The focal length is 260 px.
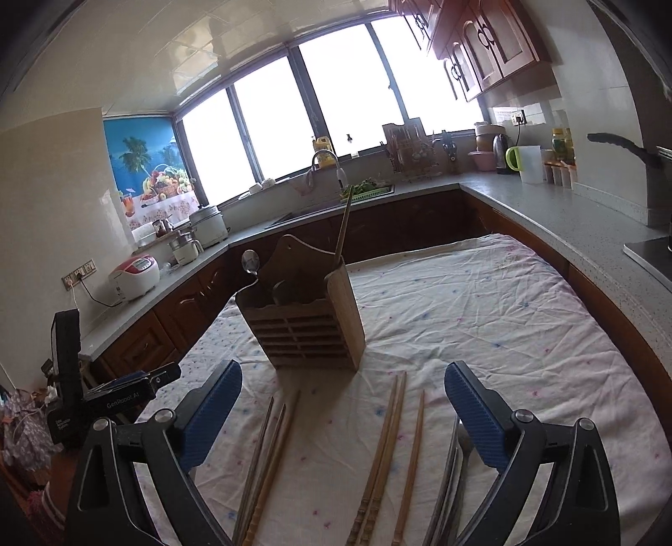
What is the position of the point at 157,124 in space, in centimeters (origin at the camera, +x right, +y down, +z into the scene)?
(-172.8, -154.0, 158.7)

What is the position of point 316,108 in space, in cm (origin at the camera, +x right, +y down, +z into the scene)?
(-20.2, -142.7, 168.6)

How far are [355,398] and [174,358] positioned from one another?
3.708ft

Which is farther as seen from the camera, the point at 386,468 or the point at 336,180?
the point at 336,180

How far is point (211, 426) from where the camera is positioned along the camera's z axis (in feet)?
0.25

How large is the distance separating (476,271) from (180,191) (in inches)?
95.85

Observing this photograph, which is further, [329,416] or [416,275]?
[416,275]

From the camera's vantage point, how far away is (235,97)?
170.5 cm

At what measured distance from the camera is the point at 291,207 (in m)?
1.92

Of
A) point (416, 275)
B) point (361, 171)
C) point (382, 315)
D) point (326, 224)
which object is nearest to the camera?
point (382, 315)

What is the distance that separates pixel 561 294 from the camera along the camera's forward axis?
0.30 m

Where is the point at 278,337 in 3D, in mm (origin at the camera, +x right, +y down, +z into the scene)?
(-88, 69, 350)

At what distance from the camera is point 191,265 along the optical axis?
1364mm

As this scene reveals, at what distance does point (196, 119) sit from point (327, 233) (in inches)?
76.80

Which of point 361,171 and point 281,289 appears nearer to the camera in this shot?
point 281,289

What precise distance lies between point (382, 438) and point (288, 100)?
2.30 metres

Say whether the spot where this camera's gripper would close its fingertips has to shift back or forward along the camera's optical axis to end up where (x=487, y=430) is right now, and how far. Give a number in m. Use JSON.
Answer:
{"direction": "back", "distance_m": 0.063}

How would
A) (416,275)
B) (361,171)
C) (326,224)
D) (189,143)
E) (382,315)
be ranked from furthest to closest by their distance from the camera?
(189,143) > (361,171) > (326,224) > (416,275) > (382,315)

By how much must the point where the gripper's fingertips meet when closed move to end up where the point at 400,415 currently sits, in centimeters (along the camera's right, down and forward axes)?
(6.4, 10.2, 12.4)

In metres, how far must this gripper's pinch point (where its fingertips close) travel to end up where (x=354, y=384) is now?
0.21

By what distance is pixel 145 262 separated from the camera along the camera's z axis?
112.1cm

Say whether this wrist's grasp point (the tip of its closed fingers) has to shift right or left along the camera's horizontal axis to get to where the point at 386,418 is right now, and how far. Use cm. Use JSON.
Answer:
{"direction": "right", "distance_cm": 4.8}

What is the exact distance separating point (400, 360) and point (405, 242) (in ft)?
3.59

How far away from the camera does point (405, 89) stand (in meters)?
1.49

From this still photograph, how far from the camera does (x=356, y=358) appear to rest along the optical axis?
344 mm

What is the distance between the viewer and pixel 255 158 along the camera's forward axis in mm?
1979

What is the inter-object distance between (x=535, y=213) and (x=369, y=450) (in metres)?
0.64
